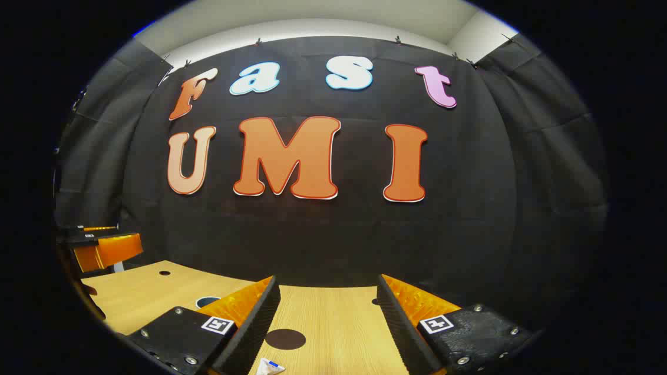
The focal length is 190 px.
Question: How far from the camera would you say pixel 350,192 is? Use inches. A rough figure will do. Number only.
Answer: 24

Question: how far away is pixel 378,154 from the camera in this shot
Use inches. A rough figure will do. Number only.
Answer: 25

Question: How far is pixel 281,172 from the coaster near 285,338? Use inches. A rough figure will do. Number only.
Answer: 22

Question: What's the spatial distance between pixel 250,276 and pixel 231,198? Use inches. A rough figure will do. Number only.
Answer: 14

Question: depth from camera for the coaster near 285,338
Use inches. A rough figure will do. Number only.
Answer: 10

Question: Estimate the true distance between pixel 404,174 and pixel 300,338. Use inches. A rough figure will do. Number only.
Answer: 25

